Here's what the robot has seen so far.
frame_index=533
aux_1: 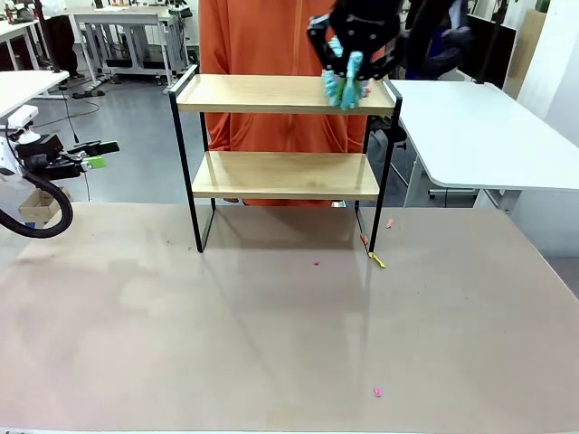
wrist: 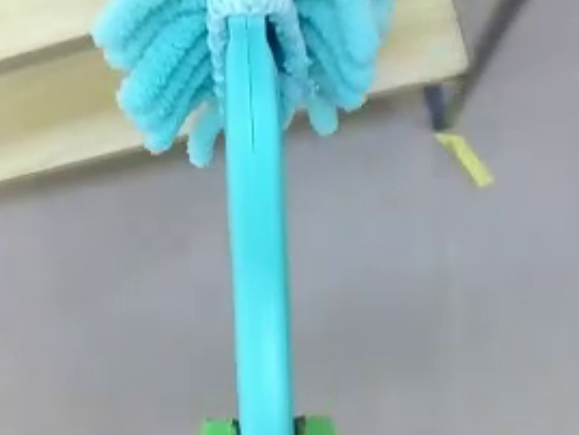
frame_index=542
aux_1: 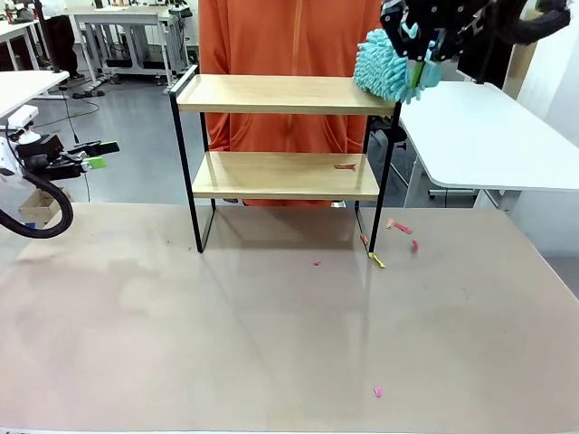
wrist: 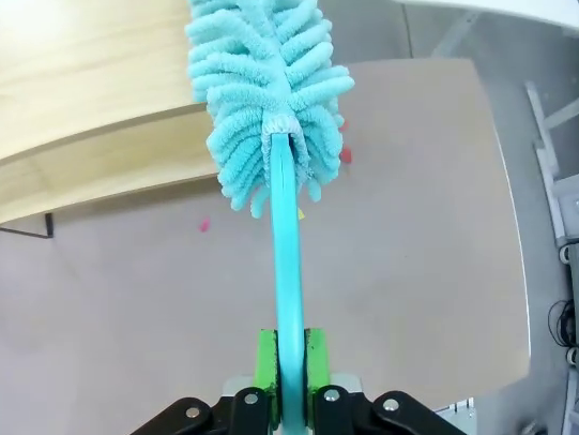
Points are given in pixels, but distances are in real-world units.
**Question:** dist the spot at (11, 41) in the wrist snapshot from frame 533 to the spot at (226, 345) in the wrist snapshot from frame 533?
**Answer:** 0.361 m.

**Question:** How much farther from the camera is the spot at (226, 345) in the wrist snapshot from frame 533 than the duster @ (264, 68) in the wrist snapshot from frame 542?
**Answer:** 0.418 m.

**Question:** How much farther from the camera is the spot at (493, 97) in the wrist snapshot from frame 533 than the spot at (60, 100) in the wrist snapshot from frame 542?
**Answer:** 0.277 m.

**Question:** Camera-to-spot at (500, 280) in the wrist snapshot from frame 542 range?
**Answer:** 0.560 m.

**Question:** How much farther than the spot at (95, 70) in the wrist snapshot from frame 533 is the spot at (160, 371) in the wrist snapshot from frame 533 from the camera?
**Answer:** 0.153 m.

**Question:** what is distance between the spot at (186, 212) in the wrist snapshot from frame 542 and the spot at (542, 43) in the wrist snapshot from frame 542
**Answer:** 1.843 m.

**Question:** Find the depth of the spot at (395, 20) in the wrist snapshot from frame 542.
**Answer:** 1.408 m.

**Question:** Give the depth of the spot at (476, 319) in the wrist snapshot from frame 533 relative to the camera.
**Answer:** 0.534 m.

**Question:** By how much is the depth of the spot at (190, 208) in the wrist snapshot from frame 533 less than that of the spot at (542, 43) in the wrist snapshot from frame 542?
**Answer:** 0.900 m.

